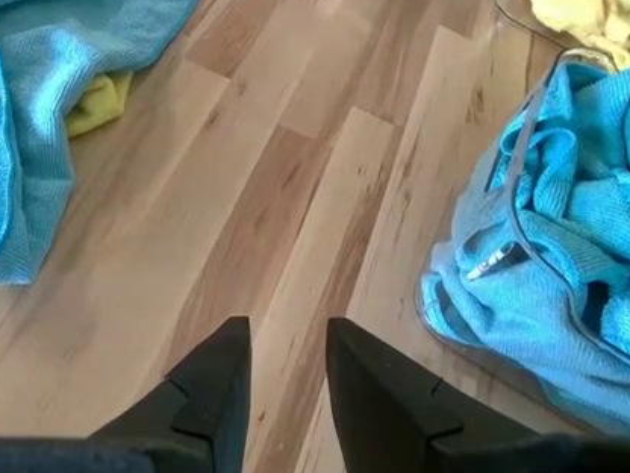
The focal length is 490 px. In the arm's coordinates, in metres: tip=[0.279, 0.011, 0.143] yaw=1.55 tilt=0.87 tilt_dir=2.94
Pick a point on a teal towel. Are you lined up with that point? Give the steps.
Teal towel: pixel (624, 185)
Where the gripper would land, going straight down: (209, 443)
Error right in the picture ≈ 0.178 m
Error up in the picture ≈ 0.102 m
Picture right, in the arm's axes = (cos(yaw), sin(yaw)) = (cos(1.55), sin(1.55)) = (0.021, 1.000)
Picture up, in the arm's axes = (-sin(yaw), cos(yaw)) = (-1.000, 0.021)
Move = error right × picture right + error up × picture up = 0.178 × (0.021, 1.000) + 0.102 × (-1.000, 0.021) = (-0.098, 0.180) m
Goal = tip + move = (0.279, 0.011) + (-0.098, 0.180) = (0.181, 0.191) m
Length of the move = √((-0.098)² + 0.180²) = 0.205 m
Lined up (within 0.02 m)? 0.205 ≥ 0.02, so no
